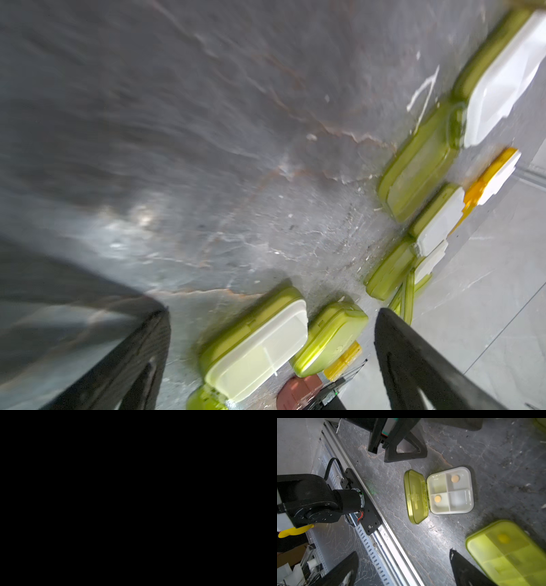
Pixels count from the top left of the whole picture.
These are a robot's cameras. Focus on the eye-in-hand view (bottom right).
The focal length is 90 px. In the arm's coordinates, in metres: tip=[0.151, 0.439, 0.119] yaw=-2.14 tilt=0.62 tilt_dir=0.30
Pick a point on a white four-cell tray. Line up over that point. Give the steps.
White four-cell tray: at (460, 500)
Spot straight below the gripper: (433, 525)
Offset right in the picture ≈ 0.045 m
Offset up in the picture ≈ 0.048 m
Picture right, in the arm's axes = (cos(yaw), sin(yaw)) = (cos(-2.14), sin(-2.14)) = (-0.539, -0.842)
Picture up, in the arm's axes = (-sin(yaw), cos(yaw)) = (0.842, -0.539)
Move = offset right × picture right + offset up × picture up = 0.045 × (-0.539, -0.842) + 0.048 × (0.842, -0.539) = (0.016, -0.064) m
New position = tip + move = (0.151, 0.439) + (0.016, -0.064) = (0.167, 0.375) m
Distance to move = √(0.016² + (-0.064)²) = 0.066 m
Lined up before the move (within 0.02 m)? 0.066 ≥ 0.02, so no
